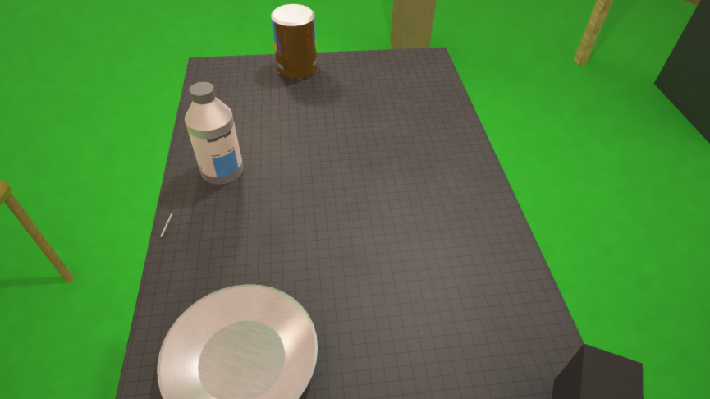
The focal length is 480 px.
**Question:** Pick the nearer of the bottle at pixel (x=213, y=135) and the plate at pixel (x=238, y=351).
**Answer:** The plate

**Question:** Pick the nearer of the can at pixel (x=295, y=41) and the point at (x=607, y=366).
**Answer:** The point at (x=607, y=366)

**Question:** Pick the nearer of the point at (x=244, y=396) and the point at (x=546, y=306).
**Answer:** The point at (x=244, y=396)

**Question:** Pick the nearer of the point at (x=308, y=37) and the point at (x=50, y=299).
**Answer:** The point at (x=308, y=37)

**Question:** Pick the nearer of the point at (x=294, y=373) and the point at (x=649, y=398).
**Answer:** The point at (x=294, y=373)

